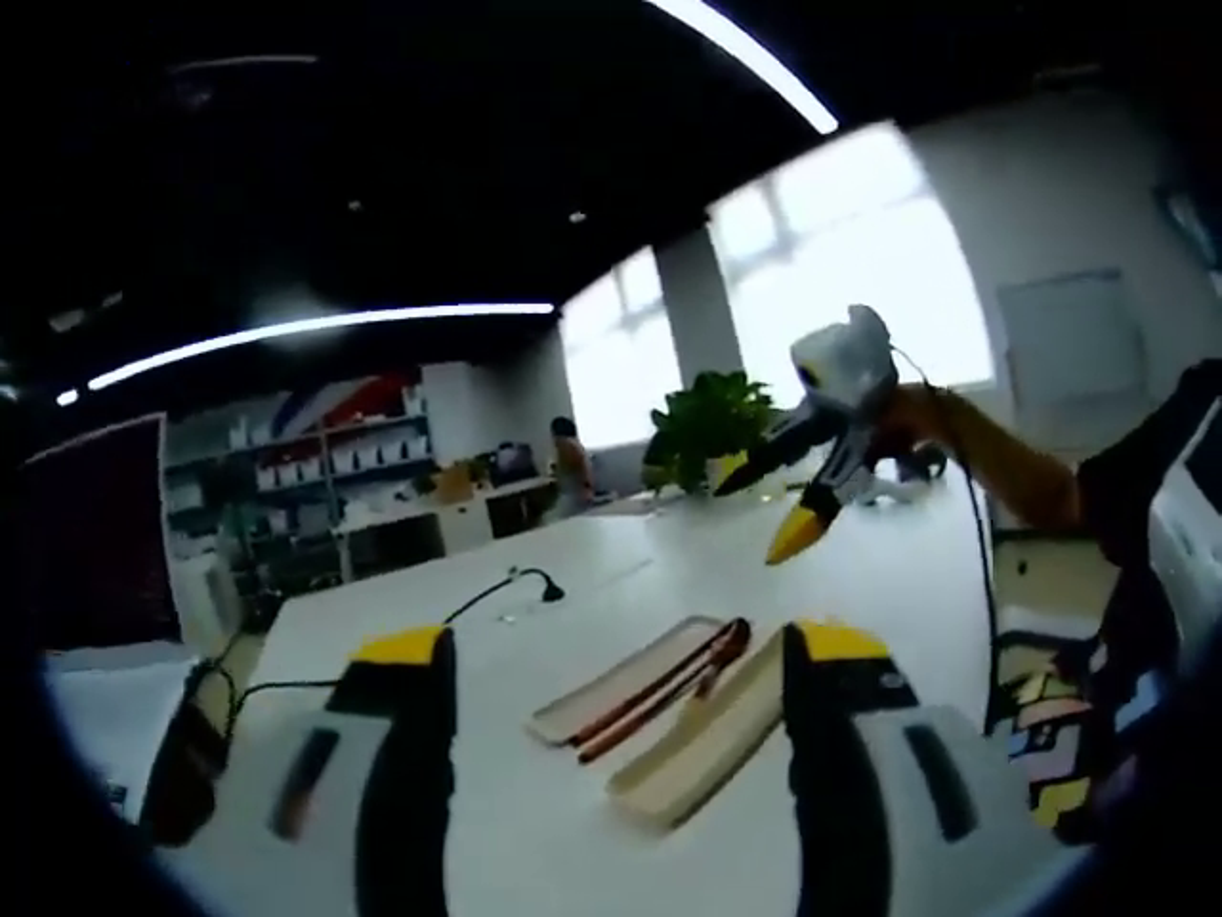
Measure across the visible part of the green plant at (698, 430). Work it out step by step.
Physical size ≈ 41.2 cm
Endpoints: (655, 465), (758, 382)
Size in the image = sqrt((758 - 655)^2 + (465 - 382)^2) = 132 px
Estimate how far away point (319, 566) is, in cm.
328.4
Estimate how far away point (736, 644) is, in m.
0.363
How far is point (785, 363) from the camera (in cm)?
255.9
